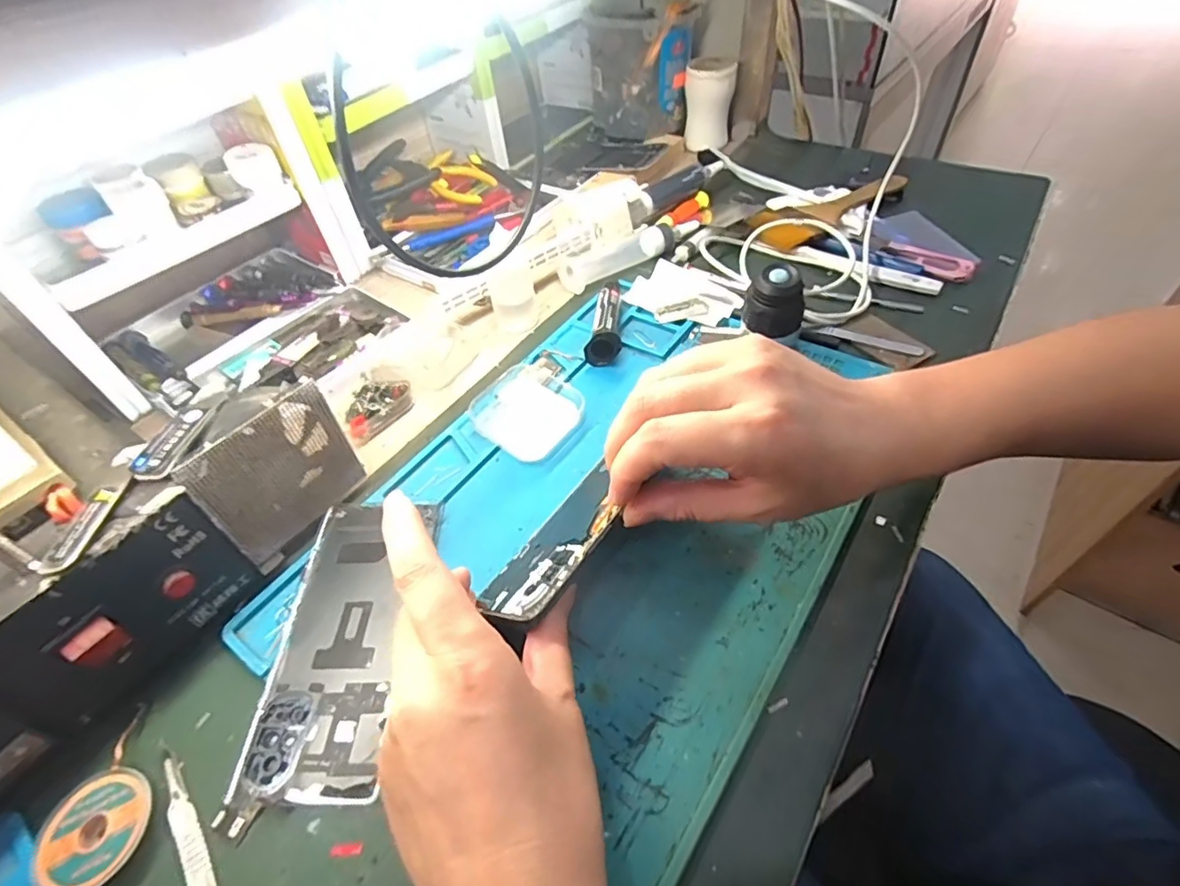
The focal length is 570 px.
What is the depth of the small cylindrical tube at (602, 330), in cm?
43.3
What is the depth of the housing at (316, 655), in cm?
28.7
